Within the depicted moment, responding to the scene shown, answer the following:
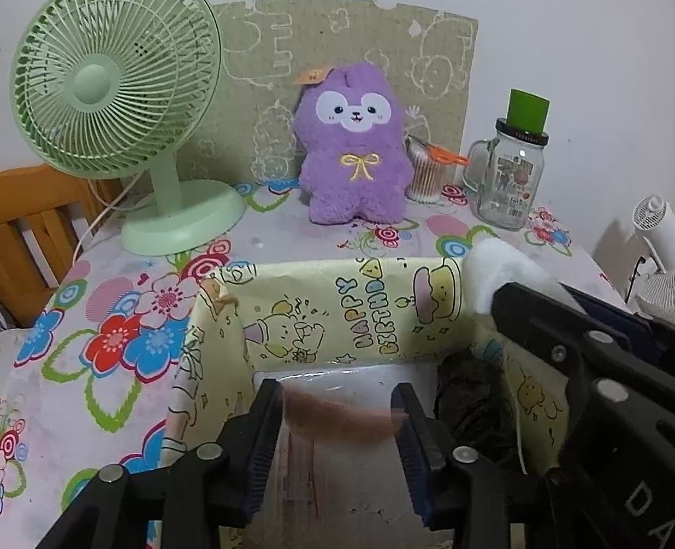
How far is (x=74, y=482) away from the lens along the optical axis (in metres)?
0.150

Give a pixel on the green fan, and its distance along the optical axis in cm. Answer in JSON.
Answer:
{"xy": [123, 85], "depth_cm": 20.2}

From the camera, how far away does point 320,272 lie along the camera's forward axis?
17.8 centimetres

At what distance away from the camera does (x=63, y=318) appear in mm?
271

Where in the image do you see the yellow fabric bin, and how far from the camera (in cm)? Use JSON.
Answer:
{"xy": [325, 303], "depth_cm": 18.9}

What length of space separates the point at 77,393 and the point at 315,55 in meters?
0.487

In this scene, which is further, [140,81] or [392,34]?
[392,34]

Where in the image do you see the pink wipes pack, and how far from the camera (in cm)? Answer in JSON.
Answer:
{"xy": [342, 413], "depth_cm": 9.6}

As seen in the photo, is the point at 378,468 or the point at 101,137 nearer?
the point at 378,468

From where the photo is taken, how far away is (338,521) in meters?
0.154

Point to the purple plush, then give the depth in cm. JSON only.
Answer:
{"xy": [353, 150], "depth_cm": 37.0}

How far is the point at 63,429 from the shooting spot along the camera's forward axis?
180 mm

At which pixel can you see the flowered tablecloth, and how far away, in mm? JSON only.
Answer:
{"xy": [74, 347], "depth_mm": 244}

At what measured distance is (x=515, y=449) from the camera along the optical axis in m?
0.159

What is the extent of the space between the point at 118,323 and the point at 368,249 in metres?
0.273

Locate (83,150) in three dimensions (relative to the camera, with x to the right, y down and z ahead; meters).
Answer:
(-0.231, -0.120, 0.229)

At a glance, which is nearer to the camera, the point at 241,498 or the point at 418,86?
the point at 241,498

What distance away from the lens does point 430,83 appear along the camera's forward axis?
0.434 meters

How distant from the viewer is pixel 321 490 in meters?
0.168

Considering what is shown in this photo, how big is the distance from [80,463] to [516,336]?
0.281m

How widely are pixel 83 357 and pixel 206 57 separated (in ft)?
0.945

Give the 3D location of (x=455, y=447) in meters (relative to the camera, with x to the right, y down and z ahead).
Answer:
(0.032, 0.046, 0.078)
